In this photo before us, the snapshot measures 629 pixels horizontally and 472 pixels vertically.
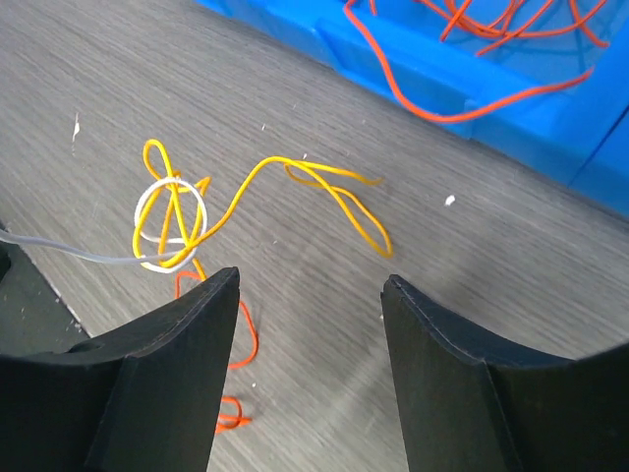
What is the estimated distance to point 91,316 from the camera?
0.821 feet

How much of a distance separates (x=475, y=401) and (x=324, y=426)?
134mm

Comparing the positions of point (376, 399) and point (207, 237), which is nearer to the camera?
point (376, 399)

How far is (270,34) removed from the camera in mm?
199

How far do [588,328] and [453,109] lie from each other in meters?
0.100

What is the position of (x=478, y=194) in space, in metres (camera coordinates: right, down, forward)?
(0.073, -0.019, 0.173)

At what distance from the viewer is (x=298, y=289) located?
198 millimetres

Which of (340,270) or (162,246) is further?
(162,246)

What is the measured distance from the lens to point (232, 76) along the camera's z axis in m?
0.240

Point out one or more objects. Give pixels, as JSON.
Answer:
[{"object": "yellow cable", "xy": [253, 174]}, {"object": "orange-red cable", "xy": [256, 337]}]

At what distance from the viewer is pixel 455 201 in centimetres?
17.6

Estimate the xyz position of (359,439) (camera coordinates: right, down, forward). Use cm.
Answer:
(2.0, 9.3, 17.4)

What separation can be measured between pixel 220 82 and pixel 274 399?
191 mm

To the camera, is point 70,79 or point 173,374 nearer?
point 173,374

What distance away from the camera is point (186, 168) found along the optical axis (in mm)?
241

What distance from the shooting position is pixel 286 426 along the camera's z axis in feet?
0.617

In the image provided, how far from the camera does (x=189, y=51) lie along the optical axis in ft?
0.846

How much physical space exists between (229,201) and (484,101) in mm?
147
